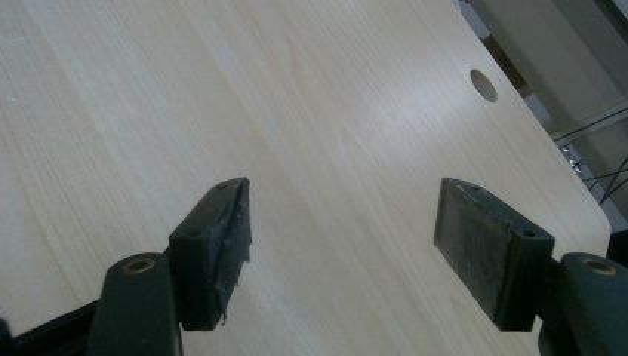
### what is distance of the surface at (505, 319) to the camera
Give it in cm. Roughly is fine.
about 7 cm

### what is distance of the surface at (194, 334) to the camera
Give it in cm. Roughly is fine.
about 14 cm

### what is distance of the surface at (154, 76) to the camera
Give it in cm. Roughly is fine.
about 18 cm

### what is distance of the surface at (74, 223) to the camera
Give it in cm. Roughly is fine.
about 14 cm

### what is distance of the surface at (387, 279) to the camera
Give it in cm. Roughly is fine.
about 21 cm

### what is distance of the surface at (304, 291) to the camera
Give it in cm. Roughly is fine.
about 18 cm

